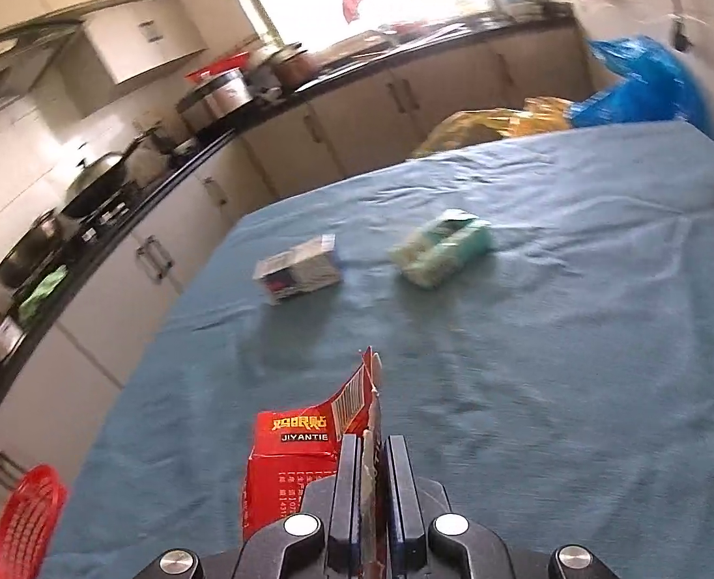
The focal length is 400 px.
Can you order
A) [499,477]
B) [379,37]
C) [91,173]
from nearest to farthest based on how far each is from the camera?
[499,477] < [91,173] < [379,37]

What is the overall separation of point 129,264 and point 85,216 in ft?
1.487

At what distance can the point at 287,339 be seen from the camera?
336 mm

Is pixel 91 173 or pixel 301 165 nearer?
pixel 91 173

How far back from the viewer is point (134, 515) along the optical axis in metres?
0.245

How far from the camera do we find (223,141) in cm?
153.5

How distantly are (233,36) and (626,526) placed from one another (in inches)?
93.77

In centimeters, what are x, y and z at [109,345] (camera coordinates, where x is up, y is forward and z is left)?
(-13.4, 94.5, 68.3)

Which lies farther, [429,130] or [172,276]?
[429,130]

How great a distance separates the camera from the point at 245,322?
1.272ft

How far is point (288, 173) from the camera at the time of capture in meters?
1.714

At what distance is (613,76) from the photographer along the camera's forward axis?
0.894 metres

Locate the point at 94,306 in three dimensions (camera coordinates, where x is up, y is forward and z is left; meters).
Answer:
(-0.022, 0.925, 0.718)

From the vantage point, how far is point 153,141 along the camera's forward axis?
1641 mm

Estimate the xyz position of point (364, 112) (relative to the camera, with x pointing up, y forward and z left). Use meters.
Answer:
(0.700, 1.462, -0.026)

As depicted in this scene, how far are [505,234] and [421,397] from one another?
0.558 feet

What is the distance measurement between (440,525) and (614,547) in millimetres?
128

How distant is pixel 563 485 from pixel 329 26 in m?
2.193

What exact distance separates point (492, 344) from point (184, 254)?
4.065 ft

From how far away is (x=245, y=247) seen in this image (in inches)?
21.22

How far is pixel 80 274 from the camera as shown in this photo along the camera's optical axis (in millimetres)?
898

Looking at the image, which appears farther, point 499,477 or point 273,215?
point 273,215

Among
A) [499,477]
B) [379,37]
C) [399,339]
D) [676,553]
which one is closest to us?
[676,553]
